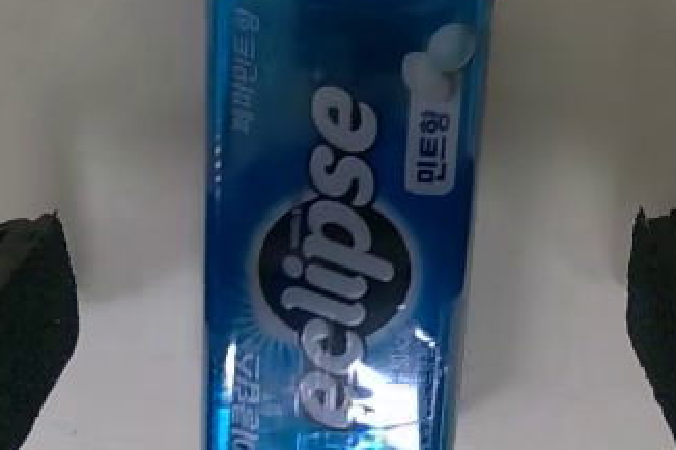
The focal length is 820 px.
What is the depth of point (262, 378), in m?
0.115
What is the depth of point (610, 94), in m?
0.131
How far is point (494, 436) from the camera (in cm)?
14.3
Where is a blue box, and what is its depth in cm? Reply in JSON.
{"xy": [347, 75], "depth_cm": 10.6}
